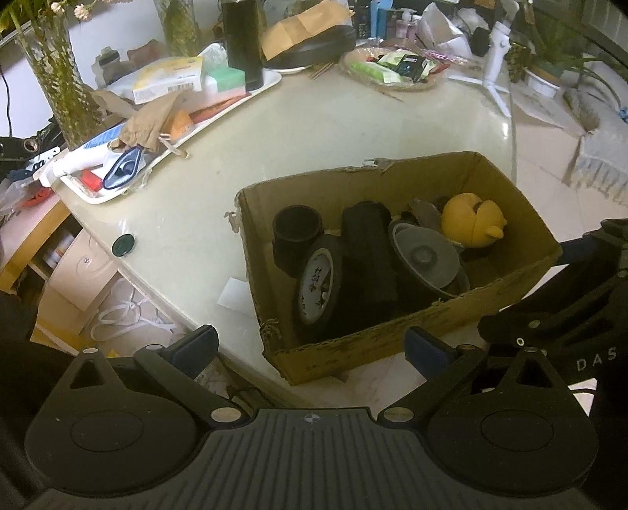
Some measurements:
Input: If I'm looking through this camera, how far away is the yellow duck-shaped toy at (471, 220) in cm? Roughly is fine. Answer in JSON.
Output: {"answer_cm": 19}
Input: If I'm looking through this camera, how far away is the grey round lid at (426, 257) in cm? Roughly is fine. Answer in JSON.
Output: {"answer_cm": 21}
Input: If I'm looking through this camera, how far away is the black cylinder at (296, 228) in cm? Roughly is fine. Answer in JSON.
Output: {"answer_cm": 22}
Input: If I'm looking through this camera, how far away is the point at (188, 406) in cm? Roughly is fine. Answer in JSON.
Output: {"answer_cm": 6}
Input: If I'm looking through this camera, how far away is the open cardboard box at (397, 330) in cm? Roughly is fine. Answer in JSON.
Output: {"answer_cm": 16}
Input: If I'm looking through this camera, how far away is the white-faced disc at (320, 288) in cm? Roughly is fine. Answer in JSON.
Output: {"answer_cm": 18}
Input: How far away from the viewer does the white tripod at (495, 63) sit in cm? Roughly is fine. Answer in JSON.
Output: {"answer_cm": 43}
